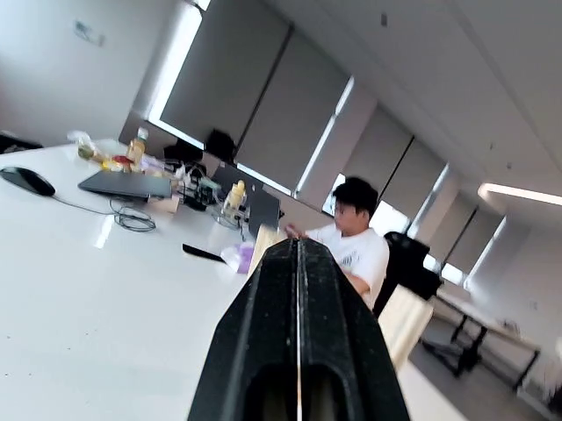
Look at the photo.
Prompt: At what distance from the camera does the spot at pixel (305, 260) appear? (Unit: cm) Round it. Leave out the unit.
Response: 7

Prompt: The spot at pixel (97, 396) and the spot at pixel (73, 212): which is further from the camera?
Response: spot at pixel (73, 212)

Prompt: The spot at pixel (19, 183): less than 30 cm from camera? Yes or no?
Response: No

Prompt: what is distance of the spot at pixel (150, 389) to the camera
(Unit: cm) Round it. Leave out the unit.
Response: 29

